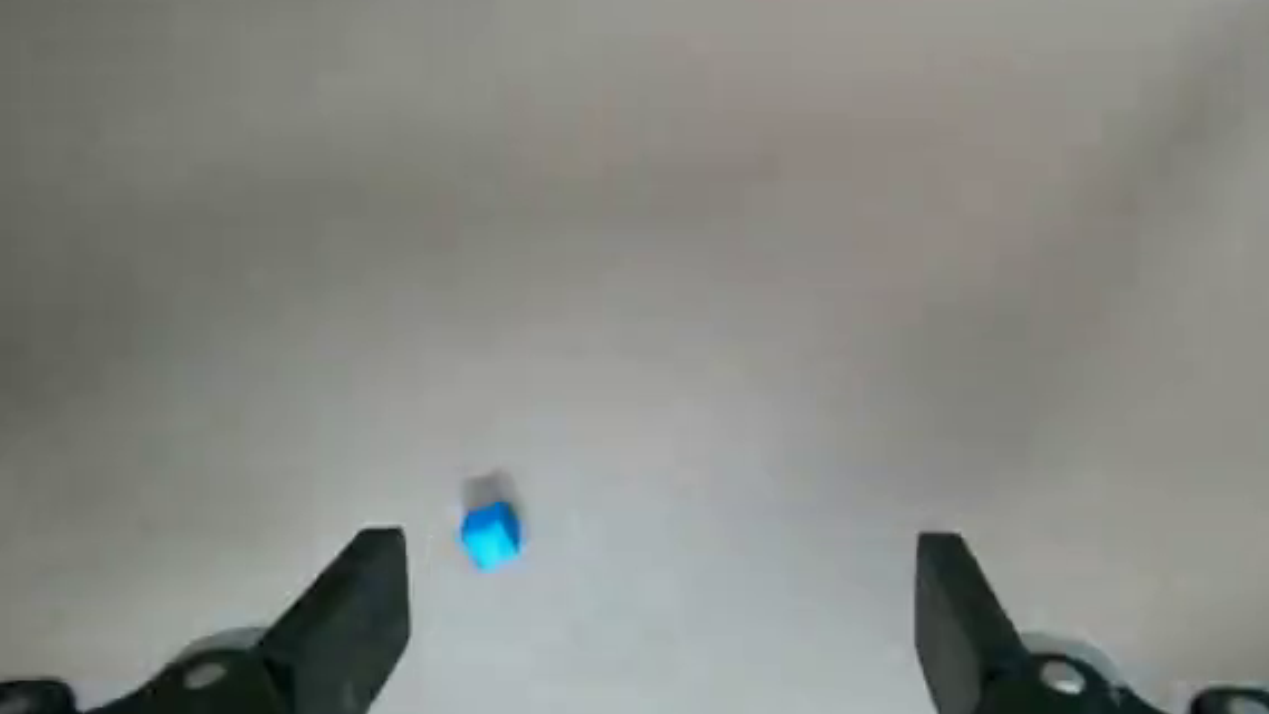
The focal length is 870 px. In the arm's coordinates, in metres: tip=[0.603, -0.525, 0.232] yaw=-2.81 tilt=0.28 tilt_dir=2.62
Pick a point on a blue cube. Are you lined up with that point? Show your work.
Blue cube: pixel (489, 534)
Spot straight below the gripper: (601, 206)
Gap right in the picture ≈ -0.059 m
Gap up in the picture ≈ -0.141 m
Picture right, in the arm's axes = (cos(yaw), sin(yaw)) = (cos(-2.81), sin(-2.81)) = (-0.946, -0.326)
Picture up, in the arm's axes = (-sin(yaw), cos(yaw)) = (0.326, -0.946)
Move = gap right × picture right + gap up × picture up = -0.059 × (-0.946, -0.326) + (-0.141) × (0.326, -0.946) = (0.010, 0.153) m
Goal = tip + move = (0.603, -0.525) + (0.010, 0.153) = (0.613, -0.372) m
Length of the move = √(0.010² + 0.153²) = 0.153 m
Lined up (within 0.02 m)? 0.153 ≥ 0.02, so no
